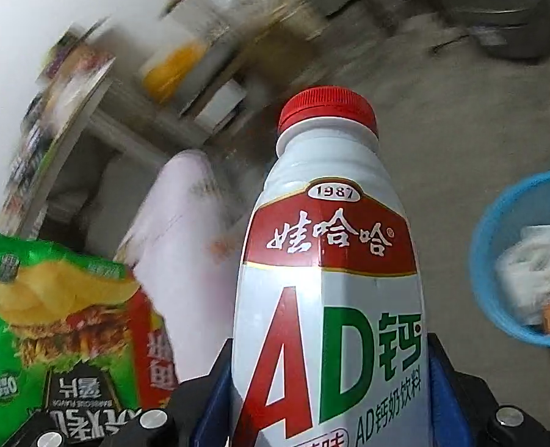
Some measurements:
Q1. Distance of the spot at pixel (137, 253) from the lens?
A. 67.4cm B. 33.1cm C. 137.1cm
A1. A. 67.4cm

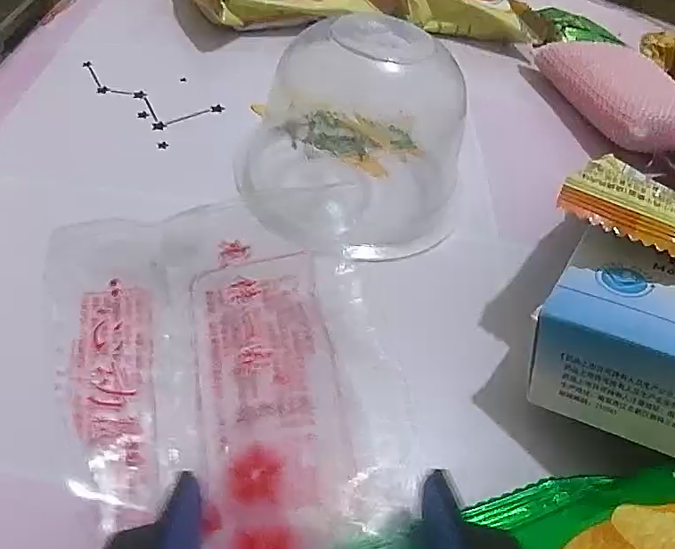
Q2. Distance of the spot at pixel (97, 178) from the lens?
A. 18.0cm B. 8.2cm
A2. A. 18.0cm

